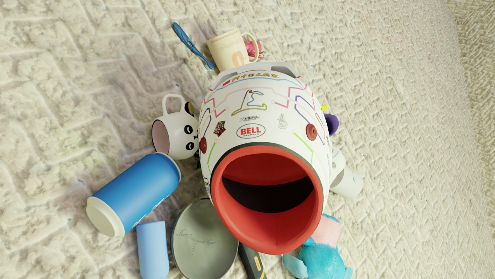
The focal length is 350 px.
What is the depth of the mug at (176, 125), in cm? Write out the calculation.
Edges: (174, 94), (174, 159)
Real size across the view ≈ 12.2 cm
Apparent size = 159 - 94 = 65 px
Distance = focal length * real size / apparent size = 350 * 12.2 / 65 = 65.7 cm
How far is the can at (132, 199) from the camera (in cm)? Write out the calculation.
Edges: (94, 225), (176, 164)
Real size across the view ≈ 16.8 cm
Apparent size = sqrt((176 - 94)^2 + (225 - 164)^2) = 102 px
Distance = focal length * real size / apparent size = 350 * 16.8 / 102 = 57.6 cm
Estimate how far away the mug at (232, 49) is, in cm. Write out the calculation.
Edges: (212, 58), (256, 40)
Real size across the view ≈ 11.0 cm
Apparent size = sqrt((256 - 212)^2 + (58 - 40)^2) = 48 px
Distance = focal length * real size / apparent size = 350 * 11.0 / 48 = 80.2 cm
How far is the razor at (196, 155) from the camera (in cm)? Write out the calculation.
Edges: (188, 101), (199, 170)
Real size across the view ≈ 14.2 cm
Apparent size = sqrt((199 - 188)^2 + (170 - 101)^2) = 70 px
Distance = focal length * real size / apparent size = 350 * 14.2 / 70 = 71.0 cm
